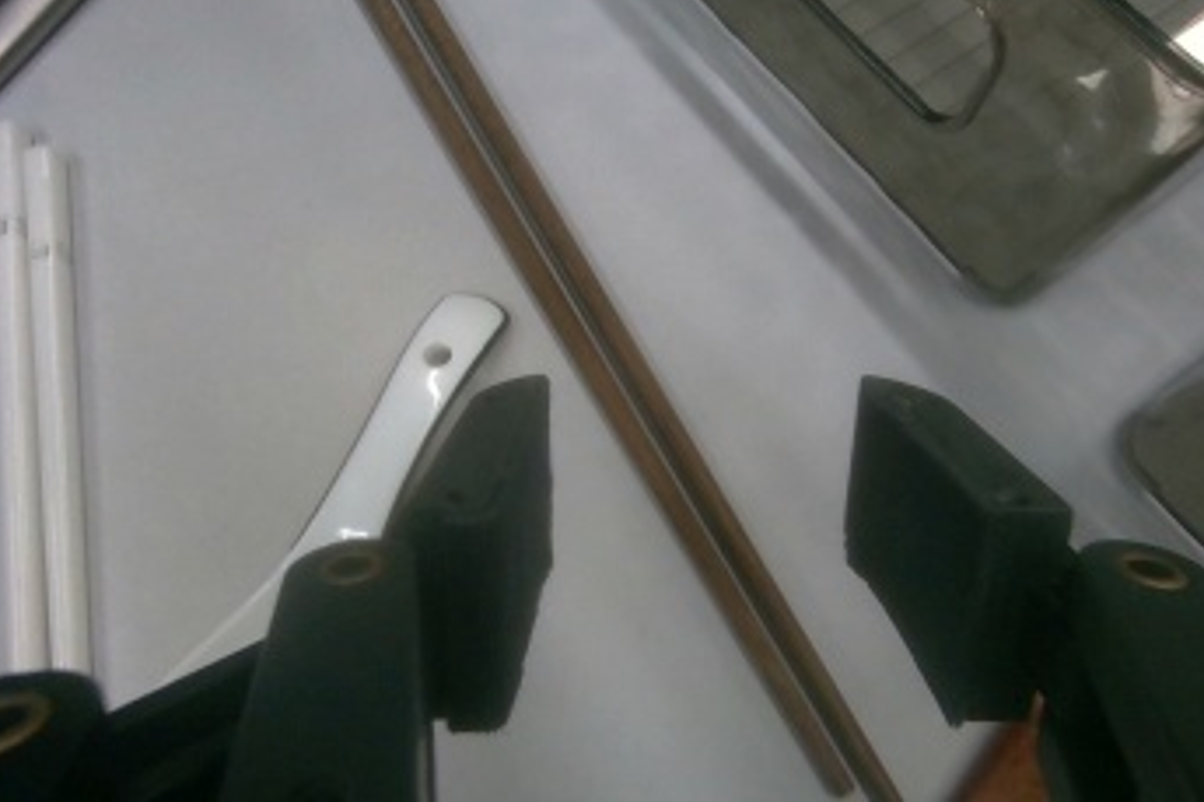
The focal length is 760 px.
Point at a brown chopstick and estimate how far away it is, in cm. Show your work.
Location: (537, 239)
Opposite edges: (595, 395), (646, 364)
Apparent size = sqrt((646 - 595)^2 + (395 - 364)^2) = 60 px
True size: about 1.4 cm
Distance from the camera = focal length * true size / apparent size = 760 * 1.4 / 60 = 17.7 cm
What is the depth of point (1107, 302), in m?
0.179
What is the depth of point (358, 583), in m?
0.066
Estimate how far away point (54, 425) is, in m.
0.172
